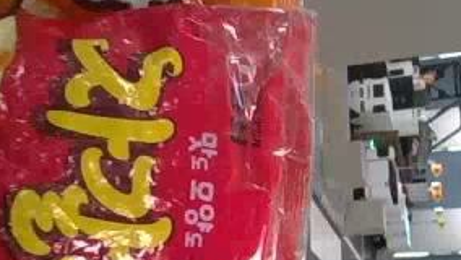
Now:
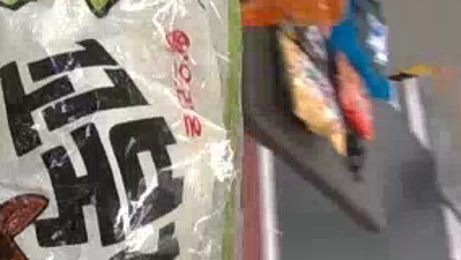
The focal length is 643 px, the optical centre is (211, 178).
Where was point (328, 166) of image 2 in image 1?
hidden
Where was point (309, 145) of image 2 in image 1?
hidden
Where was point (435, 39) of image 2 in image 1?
[331, 40]
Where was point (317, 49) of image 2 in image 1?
hidden
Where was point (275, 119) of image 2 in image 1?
hidden
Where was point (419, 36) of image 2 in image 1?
[316, 34]
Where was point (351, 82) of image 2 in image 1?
hidden
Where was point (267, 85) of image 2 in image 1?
hidden
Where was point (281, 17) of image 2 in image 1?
hidden
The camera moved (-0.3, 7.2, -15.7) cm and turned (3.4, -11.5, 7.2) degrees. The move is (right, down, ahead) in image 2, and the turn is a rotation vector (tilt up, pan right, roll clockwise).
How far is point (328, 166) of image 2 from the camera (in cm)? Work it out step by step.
In image 1: hidden, so can't triangulate
Depth ≈ 139.7 cm
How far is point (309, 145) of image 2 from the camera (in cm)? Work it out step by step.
In image 1: hidden, so can't triangulate
Depth ≈ 132.8 cm
